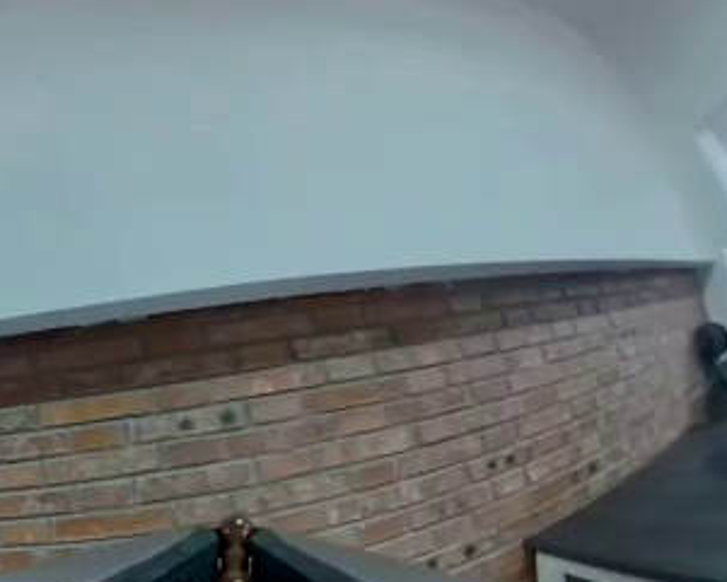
| pixel (175, 170) depth from viewpoint | 65.8 cm |
| pixel (61, 452) distance to camera | 47.2 cm |
| proximity winner pixel (32, 455) vs pixel (402, 450) | Pixel (32, 455) |
| depth to pixel (71, 136) | 60.1 cm |
| pixel (566, 414) depth estimate | 100.2 cm |
